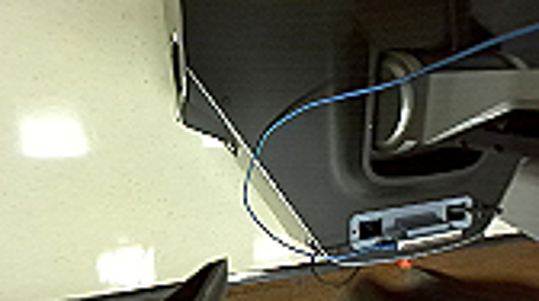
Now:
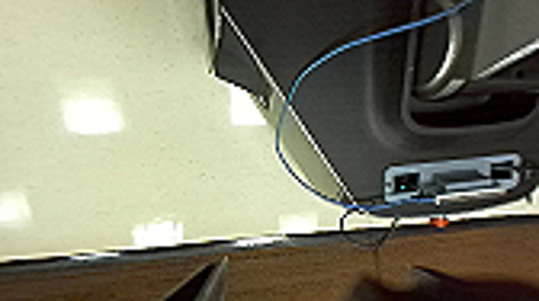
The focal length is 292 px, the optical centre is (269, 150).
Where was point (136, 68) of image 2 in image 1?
[101, 109]
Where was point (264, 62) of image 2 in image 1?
[232, 121]
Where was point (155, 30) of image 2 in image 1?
[122, 71]
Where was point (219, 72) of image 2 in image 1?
[187, 120]
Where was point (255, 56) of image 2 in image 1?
[222, 115]
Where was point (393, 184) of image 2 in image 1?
[357, 230]
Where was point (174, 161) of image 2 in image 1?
[142, 201]
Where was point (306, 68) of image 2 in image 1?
[271, 126]
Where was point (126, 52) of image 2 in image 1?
[91, 93]
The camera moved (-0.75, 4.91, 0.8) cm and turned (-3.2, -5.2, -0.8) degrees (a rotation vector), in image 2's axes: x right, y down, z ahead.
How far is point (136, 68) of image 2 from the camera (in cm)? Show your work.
In image 1: (101, 109)
Lens distortion: small
With the camera's turn undone = (101, 109) rotated by (3.2, 5.2, 0.8) degrees = (134, 92)
Shift in y = 92 - 68 = 24 px
Pixels from centre = 92 - 150 = -58 px
Depth = (focal length * move down - pixels from centre * move ahead) / shift = (292 * 4.91 - (-58) * 0.8) / 24 = (1433.72 - (-46.4)) / 24 = 1480.12 / 24 = 61.7 cm
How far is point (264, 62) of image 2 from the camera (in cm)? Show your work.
In image 1: (232, 121)
Lens distortion: small
With the camera's turn undone = (232, 121) rotated by (3.2, 5.2, 0.8) degrees = (259, 104)
Shift in y = 104 - 62 = 42 px
Pixels from centre = 104 - 150 = -46 px
Depth = (focal length * move down - pixels from centre * move ahead) / shift = (292 * 4.91 - (-46) * 0.8) / 42 = (1433.72 - (-36.8)) / 42 = 1470.52 / 42 = 35.0 cm
